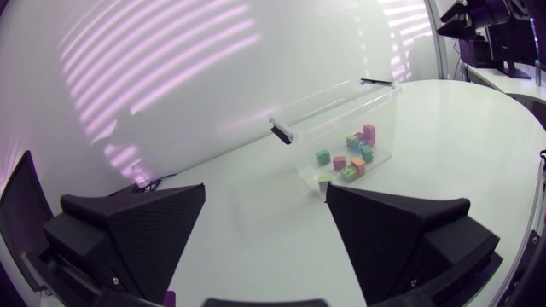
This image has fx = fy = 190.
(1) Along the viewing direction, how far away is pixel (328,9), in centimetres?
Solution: Maybe 68.9 cm.
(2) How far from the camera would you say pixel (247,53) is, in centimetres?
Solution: The depth is 69.6 cm.
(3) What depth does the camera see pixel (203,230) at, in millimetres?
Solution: That's 427 mm.
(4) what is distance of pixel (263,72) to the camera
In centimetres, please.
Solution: 73.3 cm.
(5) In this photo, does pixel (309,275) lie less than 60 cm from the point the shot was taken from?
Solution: yes
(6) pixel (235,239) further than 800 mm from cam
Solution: no
